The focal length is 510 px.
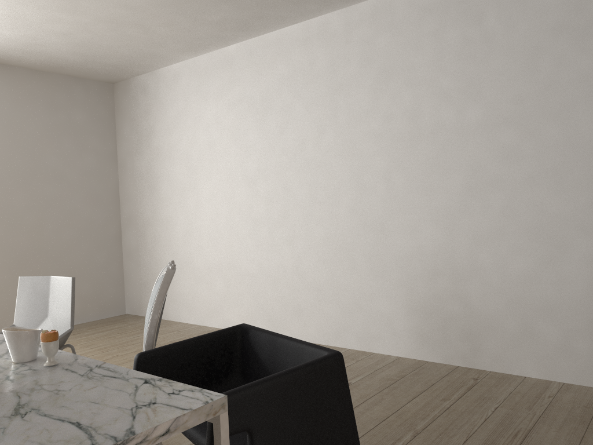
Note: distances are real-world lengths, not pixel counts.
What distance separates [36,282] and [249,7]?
220 cm

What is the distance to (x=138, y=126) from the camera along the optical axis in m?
5.06

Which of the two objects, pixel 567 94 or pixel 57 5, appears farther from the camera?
pixel 57 5

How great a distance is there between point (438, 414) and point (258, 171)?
232 centimetres

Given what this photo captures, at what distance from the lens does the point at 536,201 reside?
283 cm

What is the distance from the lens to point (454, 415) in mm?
2434

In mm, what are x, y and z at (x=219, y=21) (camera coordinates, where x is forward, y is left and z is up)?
(3672, 553, 1439)

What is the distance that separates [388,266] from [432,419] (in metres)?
1.20

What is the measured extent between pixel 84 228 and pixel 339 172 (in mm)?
2767

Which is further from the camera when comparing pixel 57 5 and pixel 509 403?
pixel 57 5

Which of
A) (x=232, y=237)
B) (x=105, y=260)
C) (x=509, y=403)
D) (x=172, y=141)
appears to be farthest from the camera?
(x=105, y=260)

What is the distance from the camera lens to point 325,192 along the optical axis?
371 centimetres

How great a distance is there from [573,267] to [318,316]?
5.74 feet

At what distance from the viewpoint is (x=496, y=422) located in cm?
233

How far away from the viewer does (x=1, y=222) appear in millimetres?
4410

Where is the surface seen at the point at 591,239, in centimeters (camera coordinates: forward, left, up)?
(268, -154, -9)

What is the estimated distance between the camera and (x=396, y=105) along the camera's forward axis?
3326 mm

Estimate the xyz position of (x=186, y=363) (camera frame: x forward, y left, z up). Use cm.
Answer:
(177, 38, -49)

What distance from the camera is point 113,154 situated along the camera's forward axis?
5266 mm

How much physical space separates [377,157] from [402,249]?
2.08 feet

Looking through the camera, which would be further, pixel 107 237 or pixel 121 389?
pixel 107 237

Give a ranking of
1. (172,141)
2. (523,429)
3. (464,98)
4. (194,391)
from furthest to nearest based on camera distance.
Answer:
1. (172,141)
2. (464,98)
3. (523,429)
4. (194,391)

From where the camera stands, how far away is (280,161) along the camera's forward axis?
395cm
